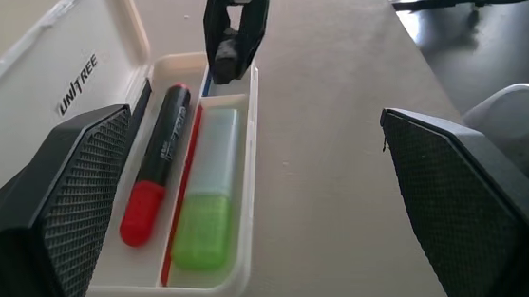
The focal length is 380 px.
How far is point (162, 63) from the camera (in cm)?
32.3
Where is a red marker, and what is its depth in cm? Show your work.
Pixel: (155, 162)
Edge pixels: (143, 160), (170, 169)
Apparent size = √((170 − 143)² + (169 − 160)²) = 28 px
Real size ≈ 1.7 cm
Distance = focal length × real size ÷ apparent size = 380 × 1.7 ÷ 28 = 23.1 cm
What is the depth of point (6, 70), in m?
0.16
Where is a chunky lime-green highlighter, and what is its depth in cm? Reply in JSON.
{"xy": [209, 187], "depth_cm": 20.7}
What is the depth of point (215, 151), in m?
0.23
